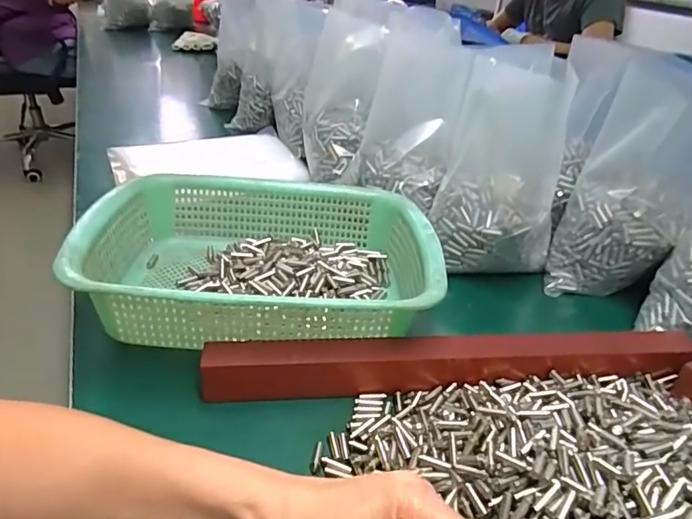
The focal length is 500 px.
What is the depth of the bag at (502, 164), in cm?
53.1
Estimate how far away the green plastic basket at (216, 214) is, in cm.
46.4
